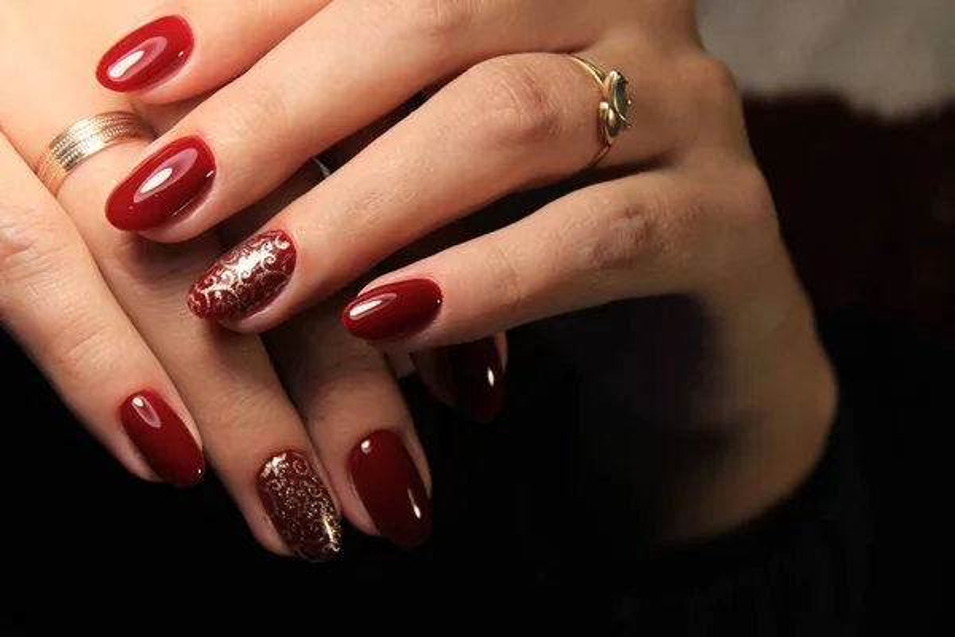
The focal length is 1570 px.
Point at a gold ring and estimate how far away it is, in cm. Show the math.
Position in the image: (86, 144)
Edges: (35, 172), (137, 117)
Apparent size = √((137 - 35)² + (172 - 117)²) = 116 px
True size ≈ 1.9 cm
Depth = focal length × true size / apparent size = 1570 × 1.9 / 116 = 25.7 cm
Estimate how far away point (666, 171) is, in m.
0.285
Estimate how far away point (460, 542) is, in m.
0.353
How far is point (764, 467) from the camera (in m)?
0.357
